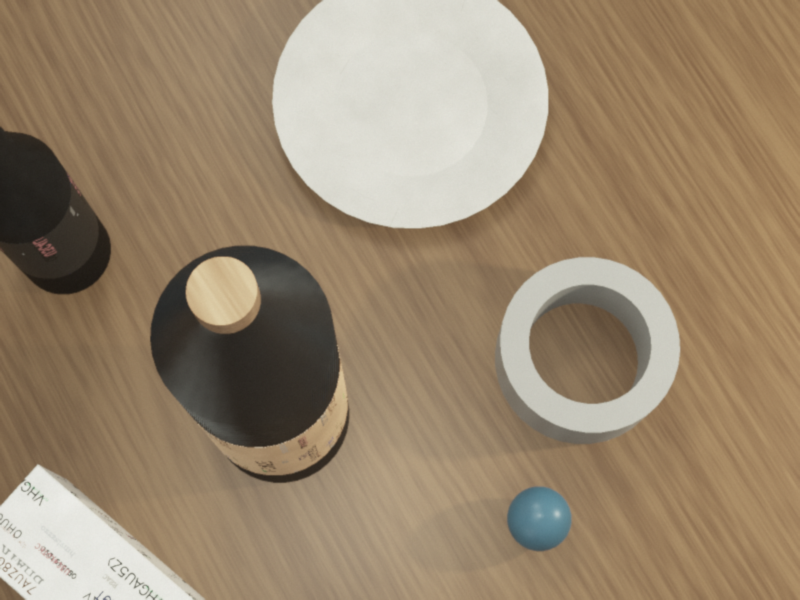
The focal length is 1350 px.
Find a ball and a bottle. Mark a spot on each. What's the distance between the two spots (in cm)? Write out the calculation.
Ball: at (539, 518), depth ≈ 81.5 cm
Bottle: at (254, 360), depth ≈ 60.3 cm
Difference across the image ≈ 18.3 cm
Depth difference = 81.5 − 60.3 = 21.2 cm
Distance = √(difference across the image² + depth difference²) = √(18.3² + 21.2²) = 28.0 cm
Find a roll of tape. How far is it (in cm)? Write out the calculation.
Pixel: (613, 298)
Opposite edges: (519, 415), (651, 283)
Size in the image = √((651 − 519)² + (415 − 283)²) = 187 px
Real size ≈ 11.7 cm
Depth = focal length × real size / size in the image = 1350 × 11.7 / 187 = 84.5 cm
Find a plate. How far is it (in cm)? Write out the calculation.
Pixel: (410, 107)
Opposite edges: (274, 114), (547, 114)
Size in the image = 547 − 274 = 273 px
Real size ≈ 18.4 cm
Depth = focal length × real size / size in the image = 1350 × 18.4 / 273 = 91.0 cm
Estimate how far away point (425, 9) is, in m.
0.93
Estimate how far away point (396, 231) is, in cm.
90.2
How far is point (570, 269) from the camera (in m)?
0.85
